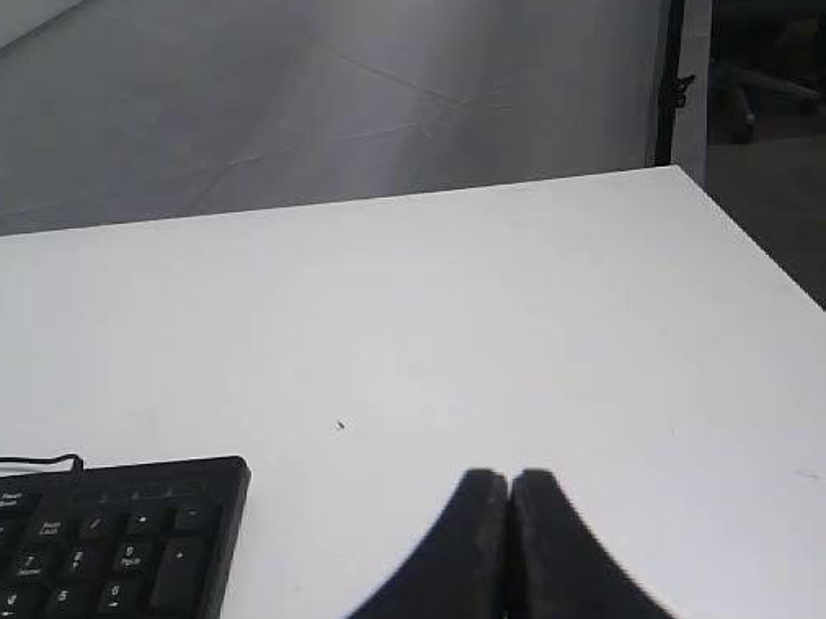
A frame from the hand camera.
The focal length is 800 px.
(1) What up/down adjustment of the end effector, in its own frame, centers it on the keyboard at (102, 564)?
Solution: down 4.4 inches
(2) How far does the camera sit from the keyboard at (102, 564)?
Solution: 12.1 inches
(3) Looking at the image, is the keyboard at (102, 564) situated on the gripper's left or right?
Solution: left
